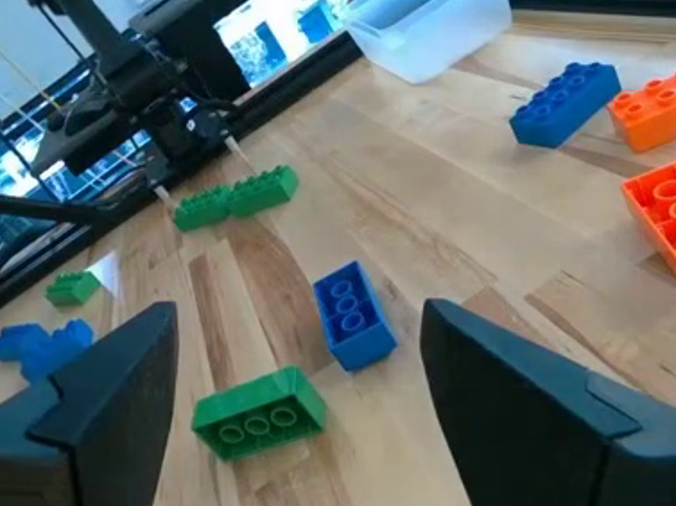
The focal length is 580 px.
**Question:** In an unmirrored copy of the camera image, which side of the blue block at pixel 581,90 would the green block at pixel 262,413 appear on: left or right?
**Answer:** left

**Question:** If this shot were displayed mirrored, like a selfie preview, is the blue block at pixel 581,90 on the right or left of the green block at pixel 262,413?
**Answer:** left

